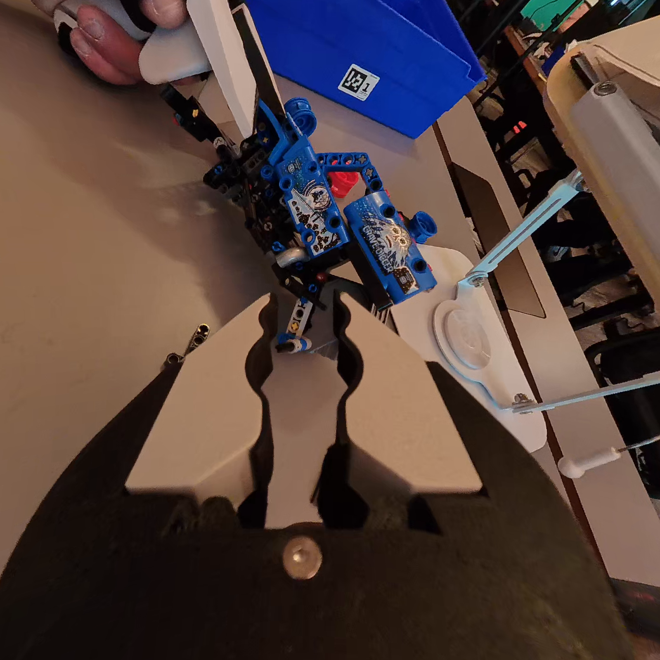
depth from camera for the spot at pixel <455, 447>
Depth: 3 inches.

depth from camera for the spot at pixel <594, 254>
Depth: 73 inches.

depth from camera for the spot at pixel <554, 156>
Depth: 74 inches.

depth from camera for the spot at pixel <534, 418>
Depth: 14 inches.

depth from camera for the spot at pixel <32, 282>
Depth: 6 inches.

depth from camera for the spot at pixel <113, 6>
Depth: 8 inches.

